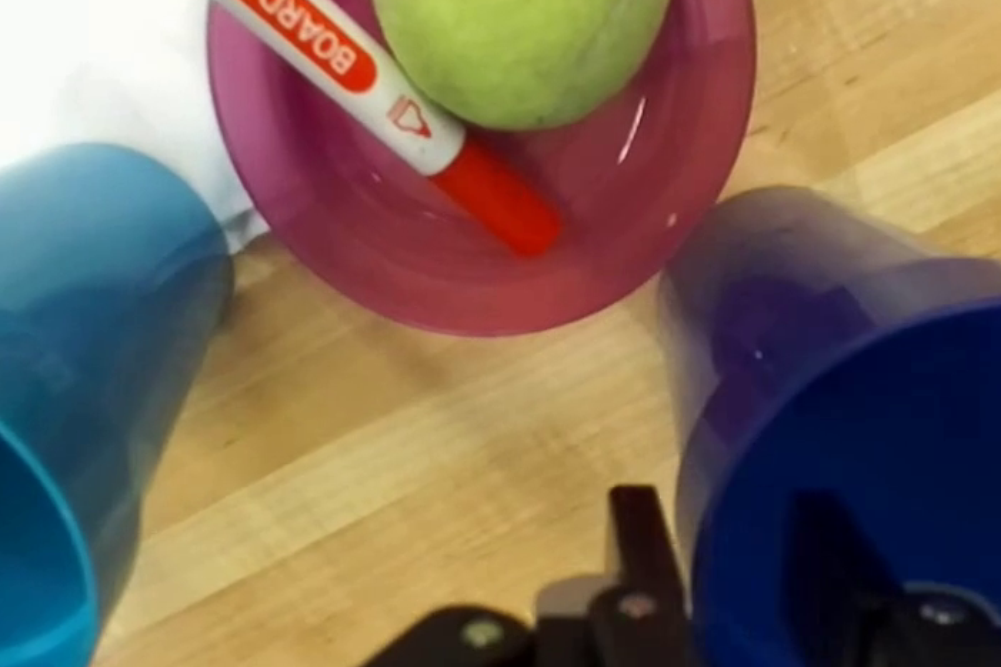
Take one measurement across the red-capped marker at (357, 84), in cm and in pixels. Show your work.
Physical size ≈ 1.6 cm
Edge pixels: (339, 106), (386, 50)
Size in the image = √((386 − 339)² + (106 − 50)²) = 73 px
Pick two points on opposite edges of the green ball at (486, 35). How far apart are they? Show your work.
Physical size ≈ 5.6 cm
Edge pixels: (384, 35), (656, 35)
Size in the image = 656 − 384 = 272 px
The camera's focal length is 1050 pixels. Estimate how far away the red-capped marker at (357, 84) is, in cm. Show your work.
Depth = focal length × physical size ÷ size in the image = 1050 × 1.6 ÷ 73 = 23.0 cm
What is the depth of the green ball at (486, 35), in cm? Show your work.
Depth = focal length × physical size ÷ size in the image = 1050 × 5.6 ÷ 272 = 21.6 cm
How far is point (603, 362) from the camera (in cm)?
30.2
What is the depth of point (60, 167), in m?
0.250
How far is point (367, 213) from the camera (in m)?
0.260
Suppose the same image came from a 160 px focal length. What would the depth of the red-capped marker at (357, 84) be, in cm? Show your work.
Depth = focal length × physical size ÷ size in the image = 160 × 1.6 ÷ 73 = 3.5 cm
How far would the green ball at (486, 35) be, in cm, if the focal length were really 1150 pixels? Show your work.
Depth = focal length × physical size ÷ size in the image = 1150 × 5.6 ÷ 272 = 23.7 cm
